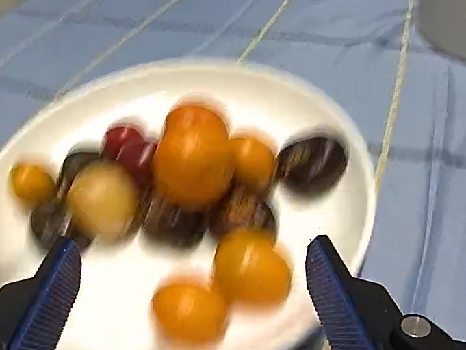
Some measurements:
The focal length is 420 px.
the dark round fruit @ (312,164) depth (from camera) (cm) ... 24.5
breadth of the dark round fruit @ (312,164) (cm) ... 4.4
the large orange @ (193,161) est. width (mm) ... 44
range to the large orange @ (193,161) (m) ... 0.216
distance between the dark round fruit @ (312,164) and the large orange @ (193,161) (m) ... 0.076
